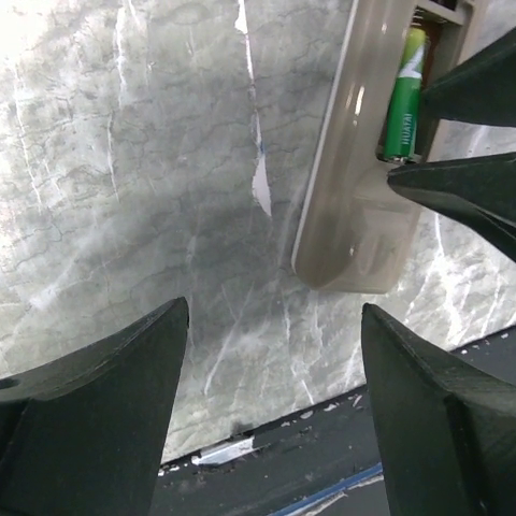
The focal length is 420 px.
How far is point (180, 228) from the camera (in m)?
0.153
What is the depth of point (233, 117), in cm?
14.6
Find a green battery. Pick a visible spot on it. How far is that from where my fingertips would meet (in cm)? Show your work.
Where the fingertips would meet: at (274, 310), depth ≈ 14.9 cm
Green battery: at (401, 128), depth ≈ 14.2 cm
Ahead = object depth - fingertip depth = 14.2 - 14.9 = -0.7 cm
Right of the fingertips ≈ 4.3 cm
Down from the fingertips ≈ -6.2 cm
Distance = √(ahead² + right² + down²) = √((-0.7)² + 4.3² + (-6.2)²) = 7.6 cm
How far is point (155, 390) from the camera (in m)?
0.113
